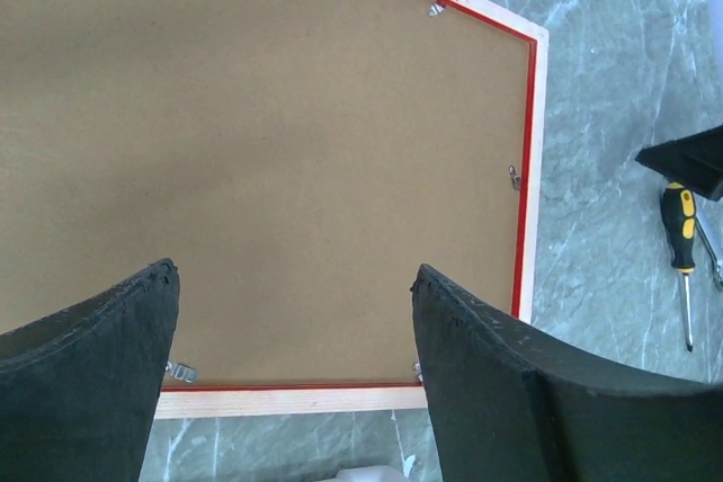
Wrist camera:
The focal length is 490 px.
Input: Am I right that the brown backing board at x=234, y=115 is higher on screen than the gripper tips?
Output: yes
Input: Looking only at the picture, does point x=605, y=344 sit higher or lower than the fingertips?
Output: lower
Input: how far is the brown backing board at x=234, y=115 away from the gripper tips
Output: 18.9 centimeters
